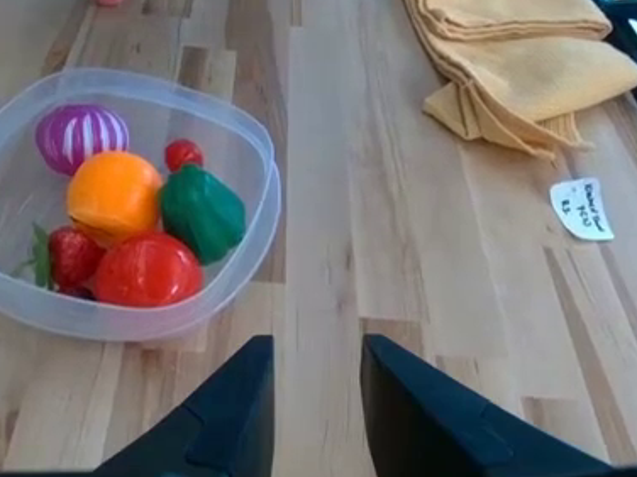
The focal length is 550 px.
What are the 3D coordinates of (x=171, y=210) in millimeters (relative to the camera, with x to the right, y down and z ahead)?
(-79, -15, 291)

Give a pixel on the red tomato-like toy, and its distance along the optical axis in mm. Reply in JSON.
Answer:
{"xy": [146, 271], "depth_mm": 269}

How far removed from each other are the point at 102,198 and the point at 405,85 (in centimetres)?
29.1

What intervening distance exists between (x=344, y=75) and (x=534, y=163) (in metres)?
0.167

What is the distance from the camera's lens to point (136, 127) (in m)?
0.384

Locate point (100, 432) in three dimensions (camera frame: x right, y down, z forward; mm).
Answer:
(-107, 95, 255)

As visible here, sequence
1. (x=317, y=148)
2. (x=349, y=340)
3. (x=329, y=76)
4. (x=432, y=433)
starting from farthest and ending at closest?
1. (x=329, y=76)
2. (x=317, y=148)
3. (x=349, y=340)
4. (x=432, y=433)

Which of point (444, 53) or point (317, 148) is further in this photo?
point (444, 53)

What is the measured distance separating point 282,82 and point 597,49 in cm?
29.3

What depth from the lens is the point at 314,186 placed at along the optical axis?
1.260 ft

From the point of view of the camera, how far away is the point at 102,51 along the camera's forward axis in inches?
16.85

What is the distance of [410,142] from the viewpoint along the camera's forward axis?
43.2 centimetres

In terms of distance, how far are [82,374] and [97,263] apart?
6.0cm

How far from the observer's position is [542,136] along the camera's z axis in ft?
1.427

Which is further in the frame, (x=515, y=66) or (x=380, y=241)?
(x=515, y=66)

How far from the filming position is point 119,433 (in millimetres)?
257

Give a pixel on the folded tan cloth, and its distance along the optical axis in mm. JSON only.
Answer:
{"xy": [517, 34], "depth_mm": 541}

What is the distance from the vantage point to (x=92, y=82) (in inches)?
15.87

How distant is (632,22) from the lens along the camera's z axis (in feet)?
1.981
